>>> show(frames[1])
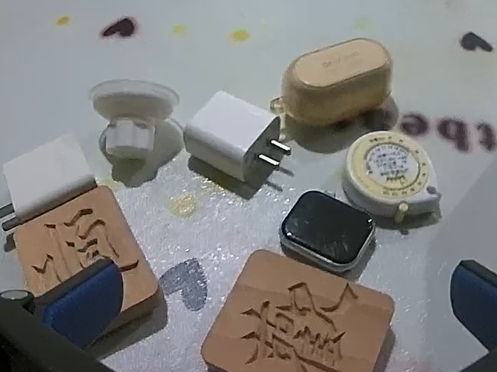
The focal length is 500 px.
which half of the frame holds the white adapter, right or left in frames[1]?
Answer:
Left
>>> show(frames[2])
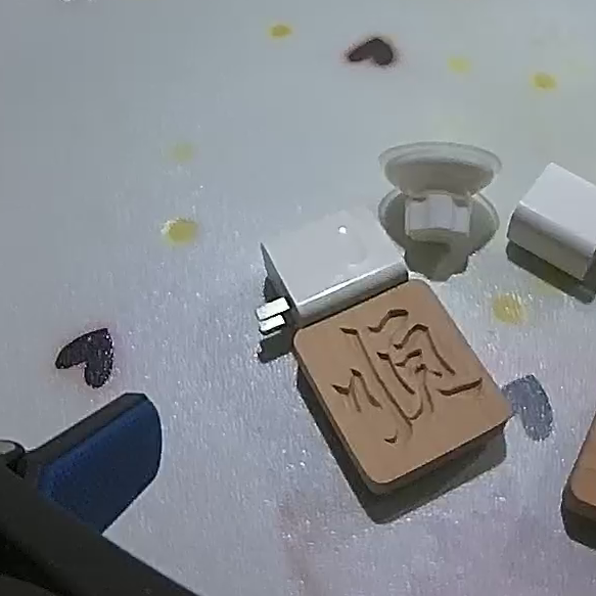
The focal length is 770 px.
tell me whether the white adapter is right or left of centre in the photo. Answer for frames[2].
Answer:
Right
